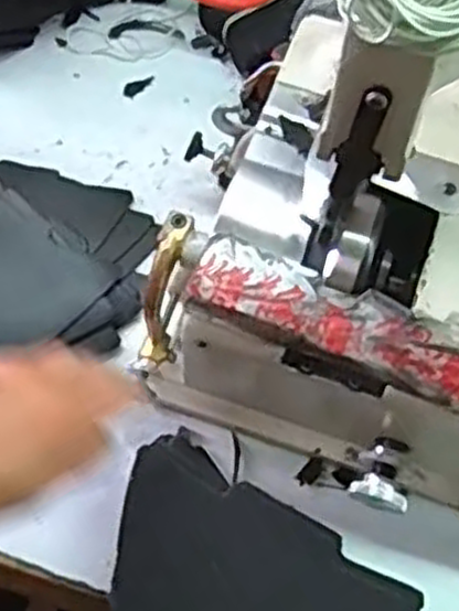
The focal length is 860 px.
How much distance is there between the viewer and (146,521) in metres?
0.535

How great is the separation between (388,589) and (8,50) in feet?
1.624

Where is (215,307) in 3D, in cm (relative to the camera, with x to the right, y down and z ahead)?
(-0.7, 0.1, 46.6)

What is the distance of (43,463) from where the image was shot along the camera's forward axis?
0.431 metres

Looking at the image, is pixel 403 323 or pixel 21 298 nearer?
pixel 403 323

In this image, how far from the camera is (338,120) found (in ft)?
1.296

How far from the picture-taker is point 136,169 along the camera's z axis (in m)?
0.659

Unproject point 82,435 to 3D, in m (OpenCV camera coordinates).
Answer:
(-0.073, 0.064, 0.439)

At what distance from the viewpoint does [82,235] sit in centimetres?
62.0

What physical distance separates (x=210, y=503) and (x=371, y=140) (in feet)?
0.832

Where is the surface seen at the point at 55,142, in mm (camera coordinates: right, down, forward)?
(-134, -126, 665)

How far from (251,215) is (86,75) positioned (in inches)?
10.53

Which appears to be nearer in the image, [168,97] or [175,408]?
[175,408]

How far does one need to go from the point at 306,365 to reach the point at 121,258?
0.652 feet

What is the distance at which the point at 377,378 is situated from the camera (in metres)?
0.462

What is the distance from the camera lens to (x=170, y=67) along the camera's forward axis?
694mm

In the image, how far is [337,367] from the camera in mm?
467

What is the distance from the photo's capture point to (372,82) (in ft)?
1.191

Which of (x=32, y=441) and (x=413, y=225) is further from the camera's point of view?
(x=413, y=225)

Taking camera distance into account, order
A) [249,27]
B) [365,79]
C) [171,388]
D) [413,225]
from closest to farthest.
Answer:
[365,79] < [413,225] < [171,388] < [249,27]

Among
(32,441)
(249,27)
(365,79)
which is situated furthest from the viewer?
(249,27)

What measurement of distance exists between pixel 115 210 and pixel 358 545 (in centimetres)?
29.2

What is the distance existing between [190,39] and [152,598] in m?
0.433
